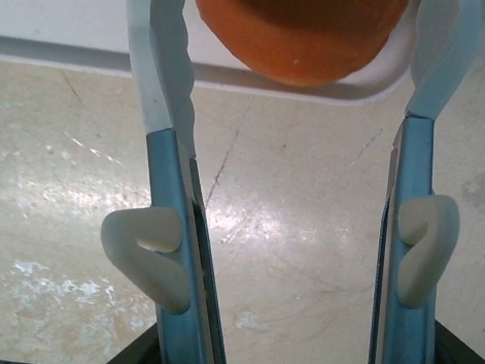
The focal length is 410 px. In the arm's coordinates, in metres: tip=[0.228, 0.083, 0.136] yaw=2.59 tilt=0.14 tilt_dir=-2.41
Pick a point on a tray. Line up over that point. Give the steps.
Tray: pixel (38, 6)
Where the gripper would land: (286, 172)
Error right in the image ≈ -0.114 m
Error up in the image ≈ 0.084 m
Image right, in the arm's axes = (cos(yaw), sin(yaw)) = (cos(2.59), sin(2.59)) = (-0.852, 0.524)
Image up, in the arm's axes = (-sin(yaw), cos(yaw)) = (-0.524, -0.852)
Move = error right · image right + error up · image up = -0.114 · (-0.852, 0.524) + 0.084 · (-0.524, -0.852) = (0.053, -0.131) m
New position = tip + move = (0.228, 0.083) + (0.053, -0.131) = (0.281, -0.048) m
Distance to move = √(0.053² + (-0.131)²) = 0.141 m
Already lined up (within 0.02 m)? 0.141 ≥ 0.02, so no
